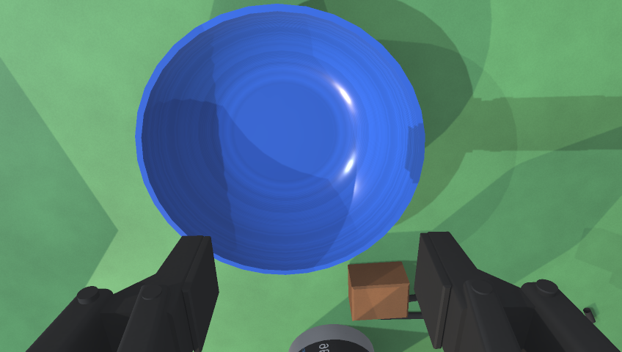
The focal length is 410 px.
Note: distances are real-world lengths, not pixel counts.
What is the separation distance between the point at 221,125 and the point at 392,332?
0.668 feet

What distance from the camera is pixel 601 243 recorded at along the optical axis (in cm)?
28.3

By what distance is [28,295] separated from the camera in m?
0.289

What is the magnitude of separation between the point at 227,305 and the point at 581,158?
0.844 feet

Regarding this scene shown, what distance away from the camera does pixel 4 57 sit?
222 millimetres

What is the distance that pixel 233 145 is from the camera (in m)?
0.242

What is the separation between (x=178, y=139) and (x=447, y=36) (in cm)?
15.8

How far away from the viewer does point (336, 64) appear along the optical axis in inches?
8.43

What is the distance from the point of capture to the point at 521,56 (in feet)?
0.749

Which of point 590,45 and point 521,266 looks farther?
point 521,266

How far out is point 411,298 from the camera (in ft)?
0.963

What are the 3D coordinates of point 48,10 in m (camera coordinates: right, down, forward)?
(-0.137, -0.086, 0.212)

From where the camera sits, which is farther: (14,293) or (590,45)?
(14,293)

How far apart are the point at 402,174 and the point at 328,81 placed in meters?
0.065

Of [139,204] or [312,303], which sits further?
[312,303]

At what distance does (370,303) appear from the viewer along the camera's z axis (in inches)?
10.51

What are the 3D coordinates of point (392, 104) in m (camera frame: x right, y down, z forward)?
(0.042, -0.037, 0.211)
